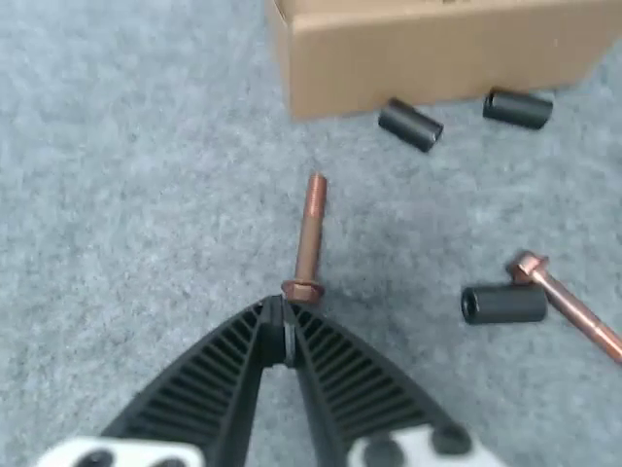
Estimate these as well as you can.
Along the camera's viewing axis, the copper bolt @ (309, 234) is 22 cm out.
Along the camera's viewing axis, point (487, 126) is 27 cm out.
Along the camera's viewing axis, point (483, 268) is 23 cm out.
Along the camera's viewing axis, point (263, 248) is 23 cm out.
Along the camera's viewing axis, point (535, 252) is 23 cm out.
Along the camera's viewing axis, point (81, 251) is 22 cm out.
